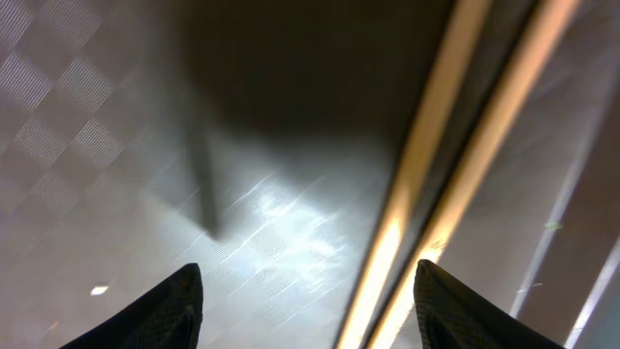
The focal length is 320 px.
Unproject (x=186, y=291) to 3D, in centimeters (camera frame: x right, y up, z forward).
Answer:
(-3.1, -3.1, 8.1)

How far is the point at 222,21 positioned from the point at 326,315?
4.46 inches

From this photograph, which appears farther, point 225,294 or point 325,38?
point 225,294

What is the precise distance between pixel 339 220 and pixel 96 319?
108mm

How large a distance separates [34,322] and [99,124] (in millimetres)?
95

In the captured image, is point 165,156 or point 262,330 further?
point 262,330

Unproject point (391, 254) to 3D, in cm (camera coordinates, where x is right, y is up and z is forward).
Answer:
(3.2, -3.0, 11.7)

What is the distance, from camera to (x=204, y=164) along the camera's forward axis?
10.2cm

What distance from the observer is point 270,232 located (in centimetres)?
11.3

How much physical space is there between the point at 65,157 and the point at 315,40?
0.088 m

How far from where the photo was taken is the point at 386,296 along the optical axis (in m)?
0.126

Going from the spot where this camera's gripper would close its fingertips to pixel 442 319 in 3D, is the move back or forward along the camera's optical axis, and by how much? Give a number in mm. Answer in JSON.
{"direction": "back", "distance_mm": 24}

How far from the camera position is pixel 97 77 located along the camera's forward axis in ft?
0.299

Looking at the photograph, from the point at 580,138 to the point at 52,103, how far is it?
0.166m

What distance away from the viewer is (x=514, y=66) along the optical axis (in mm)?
92

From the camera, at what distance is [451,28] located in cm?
8.8

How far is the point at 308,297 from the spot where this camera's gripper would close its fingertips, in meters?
0.033

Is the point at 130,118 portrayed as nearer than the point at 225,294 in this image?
Yes

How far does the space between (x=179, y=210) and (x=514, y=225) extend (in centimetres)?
12.0

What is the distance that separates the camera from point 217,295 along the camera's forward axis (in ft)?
0.406

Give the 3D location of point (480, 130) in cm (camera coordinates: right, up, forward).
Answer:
(5.5, 1.4, 10.0)

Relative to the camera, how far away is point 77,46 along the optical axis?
3.46 inches

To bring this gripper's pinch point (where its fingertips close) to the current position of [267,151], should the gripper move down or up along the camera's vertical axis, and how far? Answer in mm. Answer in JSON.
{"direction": "up", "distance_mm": 42}

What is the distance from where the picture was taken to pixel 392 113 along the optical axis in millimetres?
97

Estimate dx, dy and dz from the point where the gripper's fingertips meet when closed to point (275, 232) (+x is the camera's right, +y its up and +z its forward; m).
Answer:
(-0.011, 0.014, 0.018)
